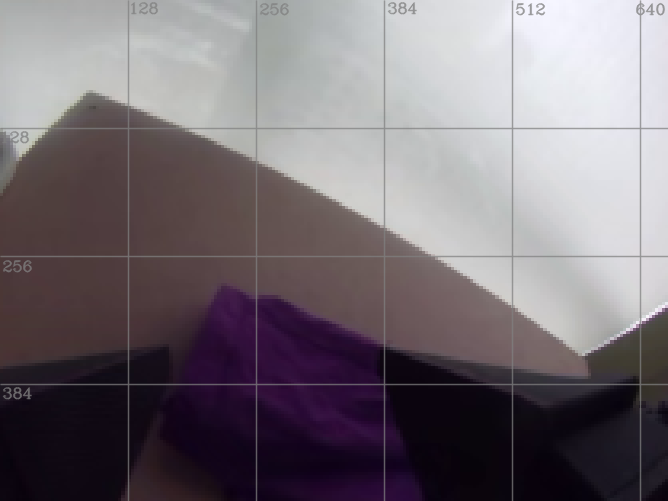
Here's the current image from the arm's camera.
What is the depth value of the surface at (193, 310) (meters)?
around 0.258 m
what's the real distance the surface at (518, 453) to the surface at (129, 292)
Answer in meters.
around 0.264 m
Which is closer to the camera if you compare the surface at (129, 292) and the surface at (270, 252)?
the surface at (129, 292)
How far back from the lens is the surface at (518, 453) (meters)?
around 0.051 m
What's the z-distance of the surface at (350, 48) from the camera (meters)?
around 0.399 m
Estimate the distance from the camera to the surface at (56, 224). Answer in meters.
around 0.221 m
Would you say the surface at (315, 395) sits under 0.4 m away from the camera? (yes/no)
yes
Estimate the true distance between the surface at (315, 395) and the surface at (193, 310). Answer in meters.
around 0.116 m
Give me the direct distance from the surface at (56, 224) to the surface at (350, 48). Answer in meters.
around 0.388 m
